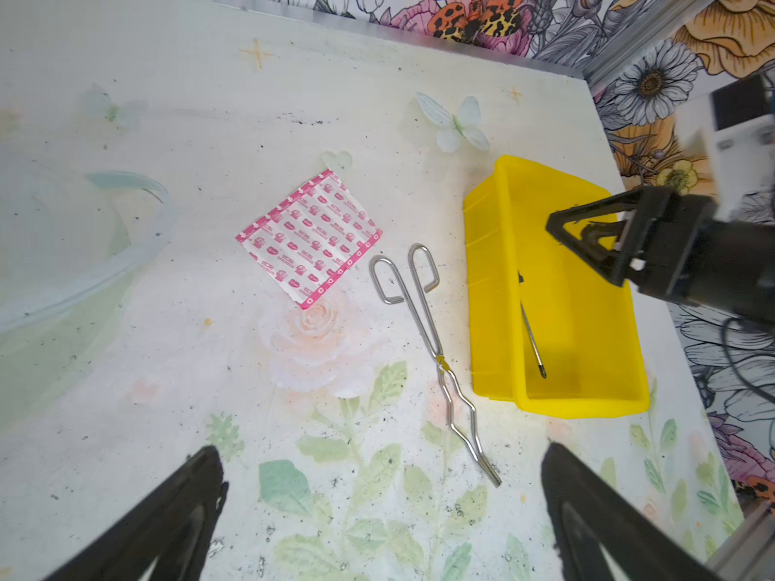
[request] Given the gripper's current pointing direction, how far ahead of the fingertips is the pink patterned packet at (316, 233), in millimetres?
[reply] 244 millimetres
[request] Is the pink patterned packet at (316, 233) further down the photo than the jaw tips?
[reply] no
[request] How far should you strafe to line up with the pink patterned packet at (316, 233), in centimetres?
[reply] left by 6.3 centimetres
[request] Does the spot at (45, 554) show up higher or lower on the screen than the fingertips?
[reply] lower
